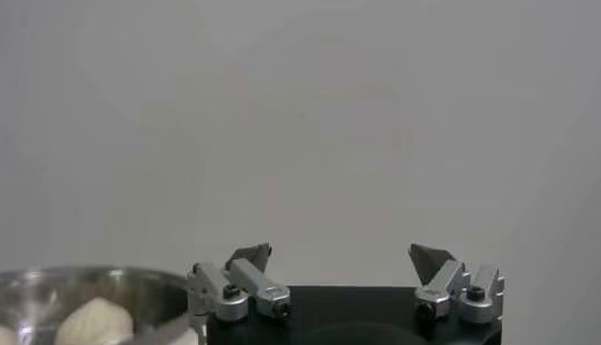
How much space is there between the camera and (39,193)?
78.4 cm

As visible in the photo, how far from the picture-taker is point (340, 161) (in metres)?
0.595

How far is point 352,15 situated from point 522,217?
1.355ft

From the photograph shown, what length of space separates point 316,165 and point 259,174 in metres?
0.102

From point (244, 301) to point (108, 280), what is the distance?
438 millimetres

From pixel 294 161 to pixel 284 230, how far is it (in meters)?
0.117

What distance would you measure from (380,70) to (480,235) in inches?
11.64

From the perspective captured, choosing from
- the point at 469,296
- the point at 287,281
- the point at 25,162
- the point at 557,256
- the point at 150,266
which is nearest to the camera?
the point at 469,296

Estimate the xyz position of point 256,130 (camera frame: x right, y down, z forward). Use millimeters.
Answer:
(-76, -72, 643)

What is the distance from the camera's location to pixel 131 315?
1.588 ft

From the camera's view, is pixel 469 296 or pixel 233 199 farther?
pixel 233 199

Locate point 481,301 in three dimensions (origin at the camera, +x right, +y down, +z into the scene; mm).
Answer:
(72, 52, 144)

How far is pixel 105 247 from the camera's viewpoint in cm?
72.5

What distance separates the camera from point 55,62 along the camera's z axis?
0.798 metres

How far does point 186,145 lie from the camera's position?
684 millimetres

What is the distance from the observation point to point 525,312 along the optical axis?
19.66 inches

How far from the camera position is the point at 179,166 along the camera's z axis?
0.686 metres

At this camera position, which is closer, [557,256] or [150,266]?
[557,256]

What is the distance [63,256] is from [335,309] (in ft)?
2.554

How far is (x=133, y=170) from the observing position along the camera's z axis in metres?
0.717

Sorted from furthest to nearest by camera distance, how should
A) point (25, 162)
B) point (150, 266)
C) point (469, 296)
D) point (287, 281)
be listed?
point (25, 162)
point (150, 266)
point (287, 281)
point (469, 296)

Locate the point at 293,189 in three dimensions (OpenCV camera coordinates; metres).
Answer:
(-0.011, 0.028, 0.616)
